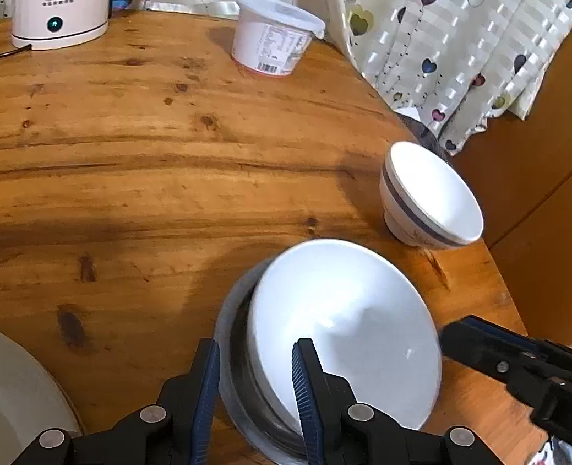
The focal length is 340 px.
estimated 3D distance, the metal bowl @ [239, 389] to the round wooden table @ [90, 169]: 0.20 metres.
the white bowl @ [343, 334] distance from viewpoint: 0.18 metres.
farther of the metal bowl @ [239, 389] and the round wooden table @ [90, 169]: The round wooden table.
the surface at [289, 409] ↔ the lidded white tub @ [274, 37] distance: 0.39 metres.
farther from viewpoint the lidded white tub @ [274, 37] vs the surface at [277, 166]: The lidded white tub @ [274, 37].
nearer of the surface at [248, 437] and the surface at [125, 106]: The surface at [248, 437].
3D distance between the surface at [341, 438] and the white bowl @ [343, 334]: 0.11 metres.
